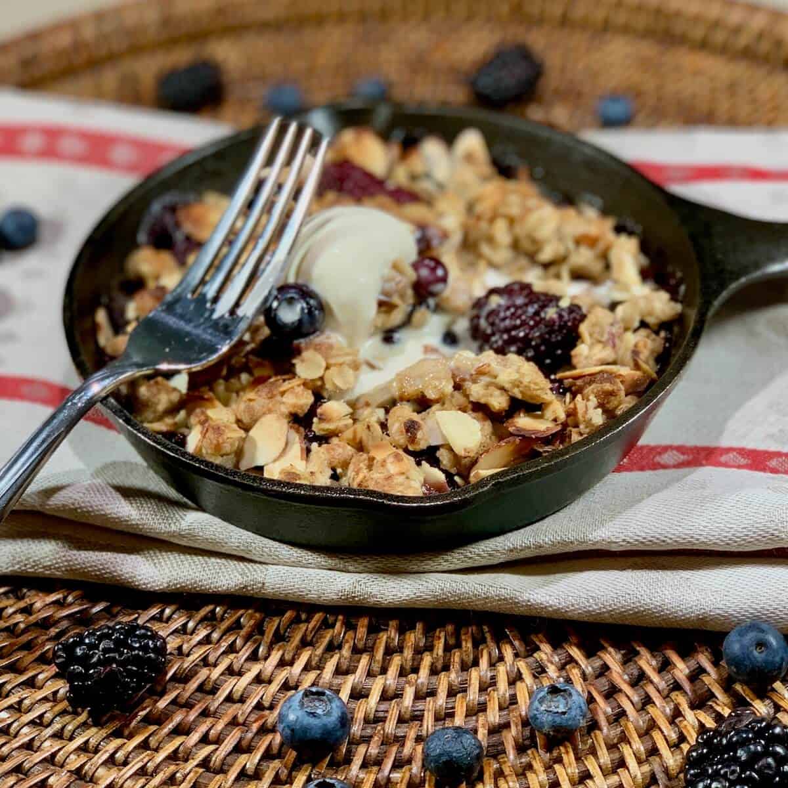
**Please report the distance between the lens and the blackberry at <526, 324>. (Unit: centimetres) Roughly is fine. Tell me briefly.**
The blackberry at <526, 324> is at a depth of 42 centimetres.

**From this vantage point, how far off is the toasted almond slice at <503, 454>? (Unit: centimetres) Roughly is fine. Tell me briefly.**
The z-distance from the camera to the toasted almond slice at <503, 454> is 40 centimetres.

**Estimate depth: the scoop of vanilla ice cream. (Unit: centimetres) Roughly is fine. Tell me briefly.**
Looking through the camera, the scoop of vanilla ice cream is about 42 centimetres away.

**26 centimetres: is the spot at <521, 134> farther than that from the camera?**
Yes

